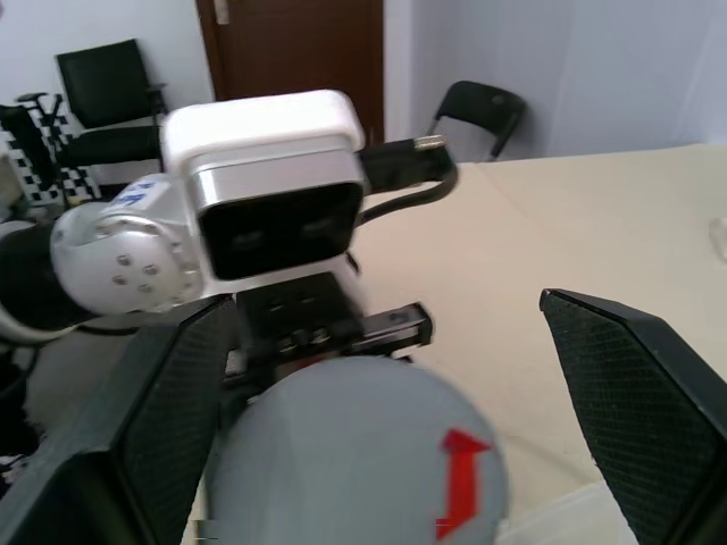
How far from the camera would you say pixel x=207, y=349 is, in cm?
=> 8 cm
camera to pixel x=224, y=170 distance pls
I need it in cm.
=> 10 cm
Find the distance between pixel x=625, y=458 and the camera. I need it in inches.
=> 3 in
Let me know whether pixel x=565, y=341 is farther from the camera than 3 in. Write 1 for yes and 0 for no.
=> 1
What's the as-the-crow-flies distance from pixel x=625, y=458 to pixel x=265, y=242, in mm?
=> 91 mm
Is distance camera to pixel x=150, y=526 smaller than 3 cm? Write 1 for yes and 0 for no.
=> 0
